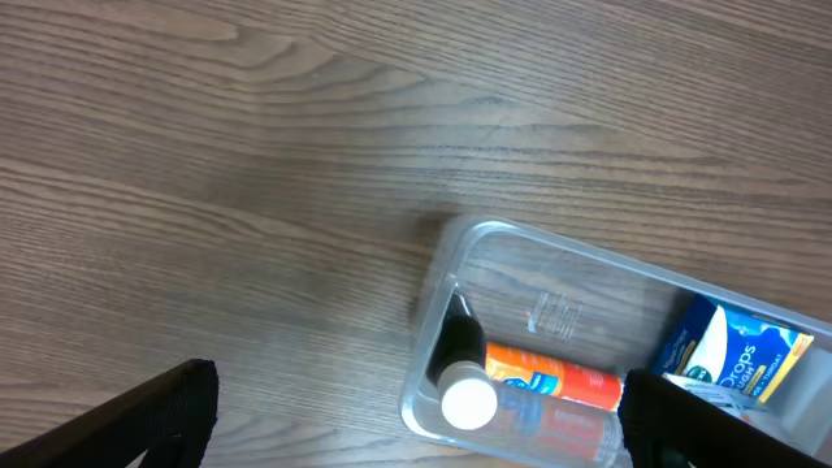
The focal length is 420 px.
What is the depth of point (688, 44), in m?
0.309
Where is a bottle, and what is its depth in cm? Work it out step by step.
Position in the image: (458, 376)
Edges: (427, 368), (485, 356)
Size in the image = √((485 − 427)² + (368 − 356)²) = 59 px
Real size ≈ 3.4 cm
Depth = focal length × real size ÷ size in the image = 420 × 3.4 ÷ 59 = 24.2 cm
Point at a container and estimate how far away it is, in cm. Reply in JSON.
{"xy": [573, 303], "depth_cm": 34.1}
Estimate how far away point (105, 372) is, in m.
0.318
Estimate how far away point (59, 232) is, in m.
0.296
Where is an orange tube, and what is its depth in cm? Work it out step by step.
Position in the image: (524, 369)
Edges: (548, 394), (557, 360)
Size in the image = √((557 − 548)² + (394 − 360)²) = 35 px
Real size ≈ 2.7 cm
Depth = focal length × real size ÷ size in the image = 420 × 2.7 ÷ 35 = 32.4 cm
